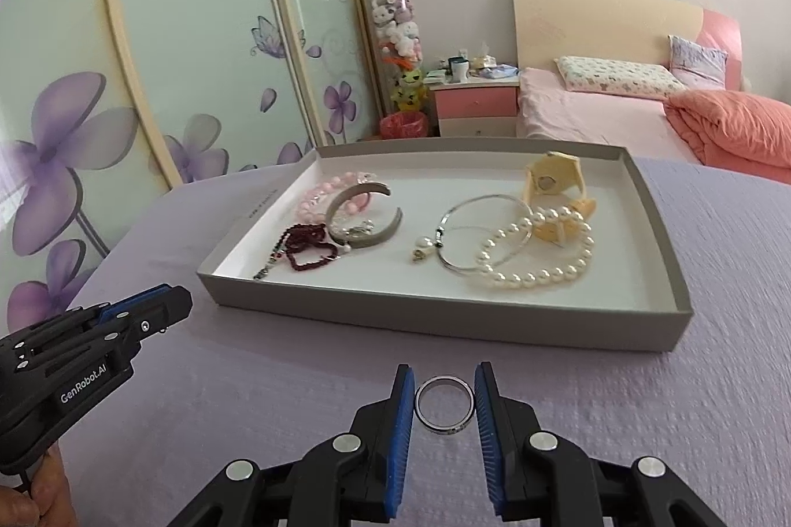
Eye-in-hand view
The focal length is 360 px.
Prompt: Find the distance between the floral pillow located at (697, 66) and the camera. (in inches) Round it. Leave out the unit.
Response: 53

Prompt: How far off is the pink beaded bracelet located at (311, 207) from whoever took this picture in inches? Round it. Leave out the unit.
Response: 12

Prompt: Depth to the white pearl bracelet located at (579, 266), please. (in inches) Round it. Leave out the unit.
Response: 9

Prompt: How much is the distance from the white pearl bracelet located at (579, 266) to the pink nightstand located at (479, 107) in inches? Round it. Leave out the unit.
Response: 70

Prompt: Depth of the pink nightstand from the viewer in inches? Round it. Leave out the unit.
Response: 68

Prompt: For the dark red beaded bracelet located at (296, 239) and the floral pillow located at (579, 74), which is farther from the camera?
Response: floral pillow

